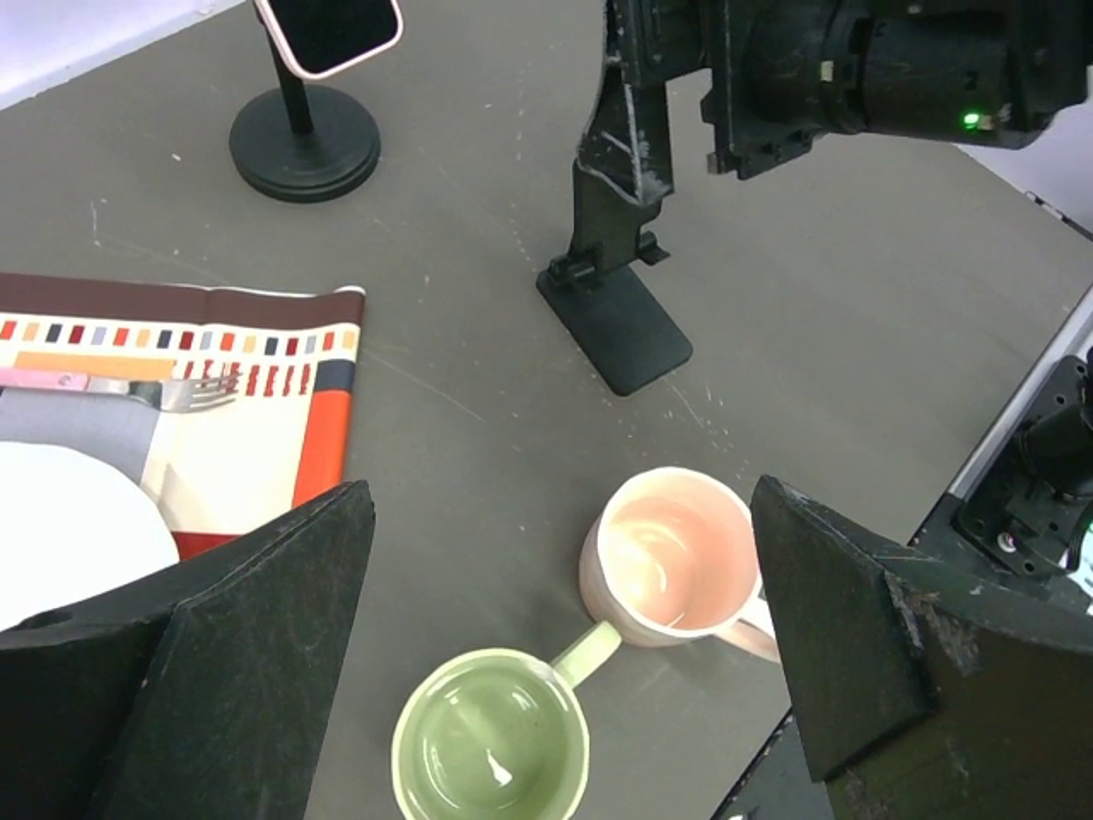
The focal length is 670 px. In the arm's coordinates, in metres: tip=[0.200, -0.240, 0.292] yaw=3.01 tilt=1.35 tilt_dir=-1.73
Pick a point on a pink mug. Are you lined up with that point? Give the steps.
Pink mug: pixel (670, 562)
Where the gripper would land if lowered vertically: (506, 655)
Gap right in the image ≈ 0.101 m
Gap up in the image ≈ 0.056 m
Image right, in the arm's axes = (cos(yaw), sin(yaw)) = (cos(3.01), sin(3.01)) = (-0.991, 0.131)
Image up, in the arm's axes = (-sin(yaw), cos(yaw)) = (-0.131, -0.991)
Move = gap right × image right + gap up × image up = 0.101 × (-0.991, 0.131) + 0.056 × (-0.131, -0.991) = (-0.107, -0.042) m
Goal = tip + move = (0.200, -0.240) + (-0.107, -0.042) = (0.093, -0.282) m
Distance to move = √((-0.107)² + (-0.042)²) = 0.115 m
Lined up (within 0.02 m)? 0.115 ≥ 0.02, so no
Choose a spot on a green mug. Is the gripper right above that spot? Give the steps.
Green mug: pixel (490, 735)
Where the gripper would land if lowered vertically: (506, 655)
Gap right in the image ≈ -0.007 m
Gap up in the image ≈ -0.043 m
Image right, in the arm's axes = (cos(yaw), sin(yaw)) = (cos(3.01), sin(3.01)) = (-0.991, 0.131)
Image up, in the arm's axes = (-sin(yaw), cos(yaw)) = (-0.131, -0.991)
Move = gap right × image right + gap up × image up = -0.007 × (-0.991, 0.131) + (-0.043) × (-0.131, -0.991) = (0.013, 0.042) m
Goal = tip + move = (0.200, -0.240) + (0.013, 0.042) = (0.213, -0.198) m
Distance to move = √(0.013² + 0.042²) = 0.044 m
Lined up (within 0.02 m)? 0.044 ≥ 0.02, so no
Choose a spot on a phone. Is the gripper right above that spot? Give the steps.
Phone: pixel (320, 35)
Where the gripper would land if lowered vertically: (506, 655)
Gap right in the image ≈ -0.125 m
Gap up in the image ≈ 0.304 m
Image right, in the arm's axes = (cos(yaw), sin(yaw)) = (cos(3.01), sin(3.01)) = (-0.991, 0.131)
Image up, in the arm's axes = (-sin(yaw), cos(yaw)) = (-0.131, -0.991)
Move = gap right × image right + gap up × image up = -0.125 × (-0.991, 0.131) + 0.304 × (-0.131, -0.991) = (0.084, -0.318) m
Goal = tip + move = (0.200, -0.240) + (0.084, -0.318) = (0.284, -0.558) m
Distance to move = √(0.084² + (-0.318)²) = 0.329 m
Lined up (within 0.02 m)? 0.329 ≥ 0.02, so no
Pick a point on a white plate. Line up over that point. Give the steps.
White plate: pixel (81, 530)
Where the gripper would land if lowered vertically: (506, 655)
Gap right in the image ≈ -0.241 m
Gap up in the image ≈ 0.056 m
Image right, in the arm's axes = (cos(yaw), sin(yaw)) = (cos(3.01), sin(3.01)) = (-0.991, 0.131)
Image up, in the arm's axes = (-sin(yaw), cos(yaw)) = (-0.131, -0.991)
Move = gap right × image right + gap up × image up = -0.241 × (-0.991, 0.131) + 0.056 × (-0.131, -0.991) = (0.231, -0.087) m
Goal = tip + move = (0.200, -0.240) + (0.231, -0.087) = (0.431, -0.327) m
Distance to move = √(0.231² + (-0.087)²) = 0.247 m
Lined up before the move (within 0.02 m)? 0.247 ≥ 0.02, so no
